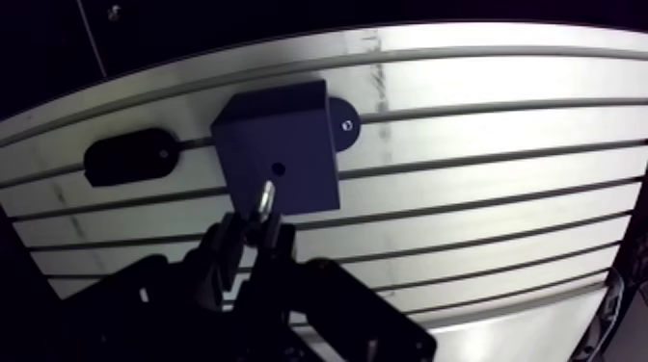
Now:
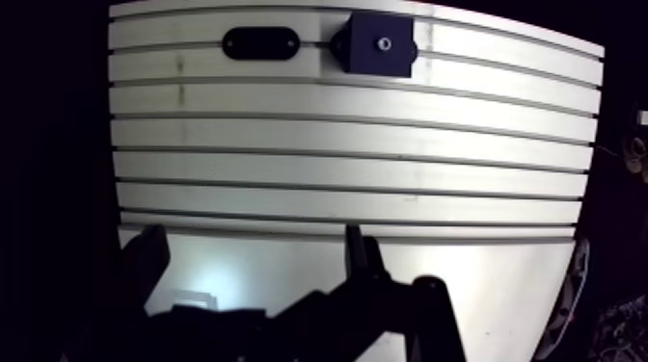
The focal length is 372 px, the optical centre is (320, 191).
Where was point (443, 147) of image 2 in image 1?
[421, 236]
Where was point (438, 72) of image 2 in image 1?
[400, 141]
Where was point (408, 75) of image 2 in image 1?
[335, 204]
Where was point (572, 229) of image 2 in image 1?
[604, 273]
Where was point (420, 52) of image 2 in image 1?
[368, 118]
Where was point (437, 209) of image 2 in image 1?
[422, 298]
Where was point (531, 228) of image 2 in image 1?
[550, 287]
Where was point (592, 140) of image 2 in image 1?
[641, 173]
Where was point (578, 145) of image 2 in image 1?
[619, 185]
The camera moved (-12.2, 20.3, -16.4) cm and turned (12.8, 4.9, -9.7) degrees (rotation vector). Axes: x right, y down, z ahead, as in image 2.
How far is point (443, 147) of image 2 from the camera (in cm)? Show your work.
Same point in image 1: (421, 236)
Lens distortion: small
Without the rotation = (421, 236) rotated by (-12.8, -4.9, 9.7) degrees = (376, 337)
Disparity in y = 337 − 147 = 190 px
Pixels from centre = 337 − 191 = 146 px
Depth = (focal length × move down − pixels from centre × move ahead) / disparity = (372 × 20.3 − 146 × (-16.4)) / 190 = (7551.6 − (-2394.4)) / 190 = 9946 / 190 = 52.3 cm
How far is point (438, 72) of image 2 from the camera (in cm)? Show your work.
Same point in image 1: (400, 141)
Lens distortion: too large to triangulate
Depth by eye ≈ 48.0 cm
